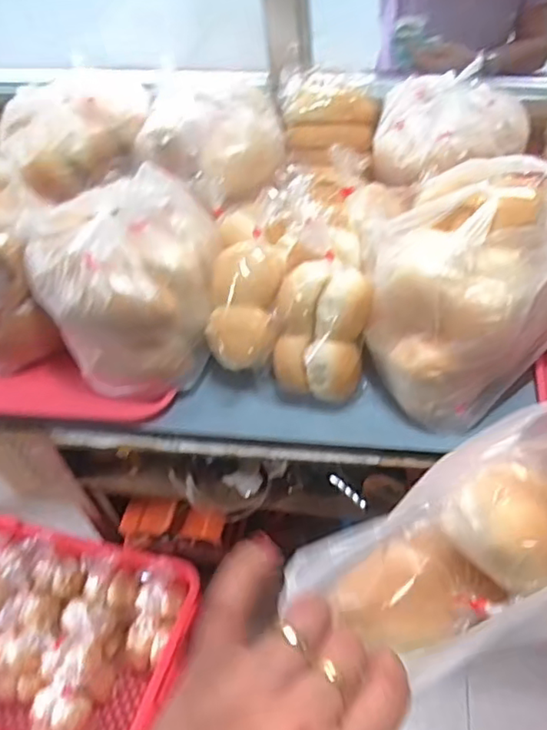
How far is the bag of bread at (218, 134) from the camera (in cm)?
86.7
